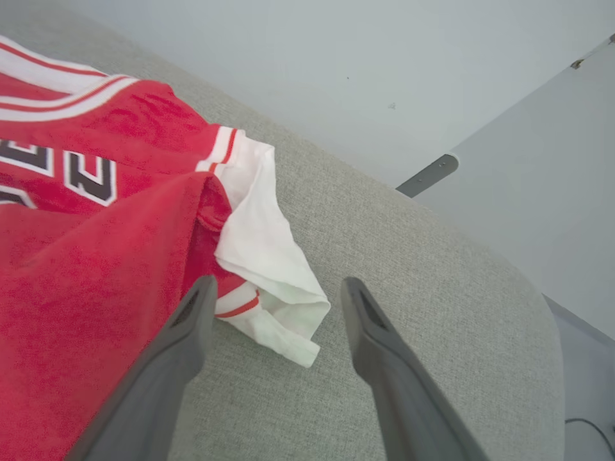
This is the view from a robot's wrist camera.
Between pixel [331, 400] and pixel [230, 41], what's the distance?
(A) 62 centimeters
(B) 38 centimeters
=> (B) 38 centimeters
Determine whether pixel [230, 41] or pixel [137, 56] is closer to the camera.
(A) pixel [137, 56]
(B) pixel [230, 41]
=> (A) pixel [137, 56]
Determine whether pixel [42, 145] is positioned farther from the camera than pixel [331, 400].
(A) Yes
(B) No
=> (B) No
